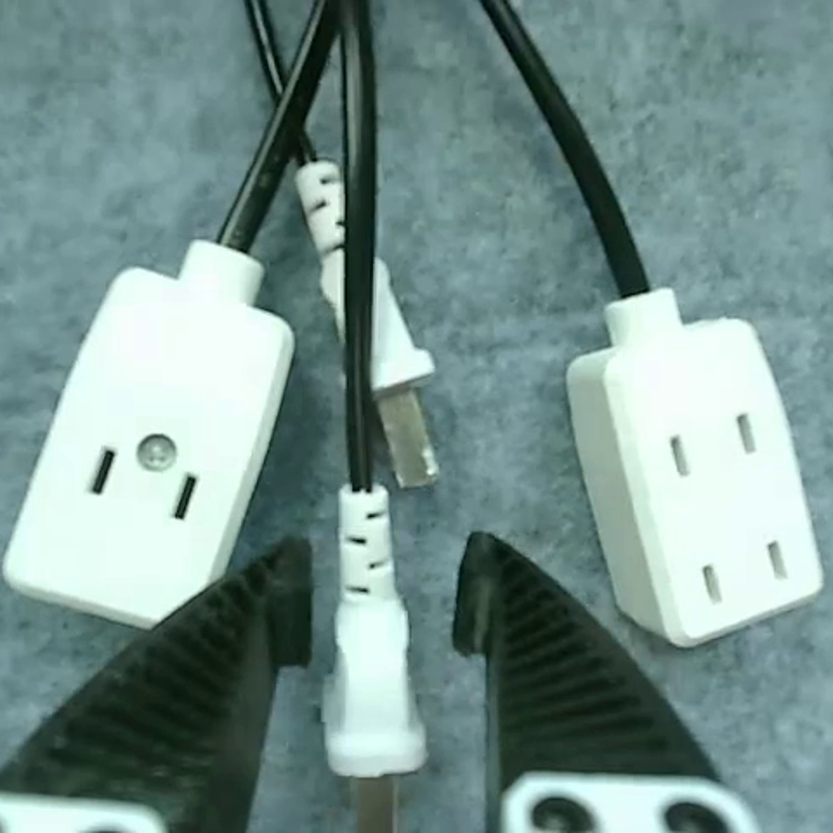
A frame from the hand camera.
Q: How long is the slotted socket at (x=695, y=471), measured along its longest visible side (centimeters)?
A: 5.8 cm.
Q: Checking: how far is the round-hole socket at (x=150, y=452) from my camera right now (centimeters)?
A: 11.8 cm.
Q: Find the distance between the slotted socket at (x=695, y=471) and the camera. (in centimeters)
A: 13.0 cm.
